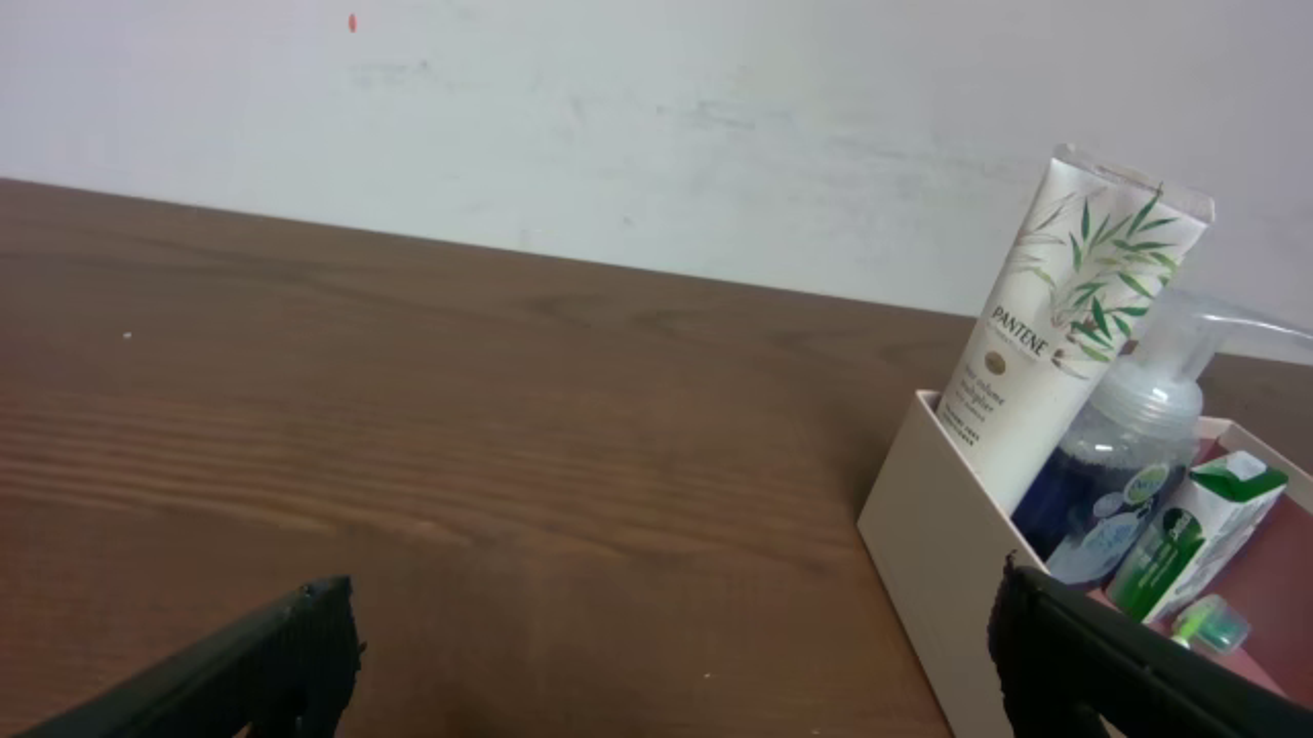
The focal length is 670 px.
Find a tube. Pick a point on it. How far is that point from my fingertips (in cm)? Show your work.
Where the fingertips would meet: pixel (656, 606), depth ≈ 9.5 cm
Tube: pixel (1115, 224), depth ≈ 23.8 cm
Ahead = object depth - fingertip depth = 23.8 - 9.5 = 14.3 cm
Right of the fingertips ≈ 16.4 cm
Down from the fingertips ≈ -8.7 cm
Straight-line distance = sqrt(ahead^2 + right^2 + down^2) = sqrt(14.3^2 + 16.4^2 + (-8.7)^2) = 23.4 cm
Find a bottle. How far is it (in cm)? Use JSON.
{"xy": [1129, 447], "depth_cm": 29.2}
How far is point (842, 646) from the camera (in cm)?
30.1
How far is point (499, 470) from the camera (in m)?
0.36
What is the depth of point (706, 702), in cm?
26.6
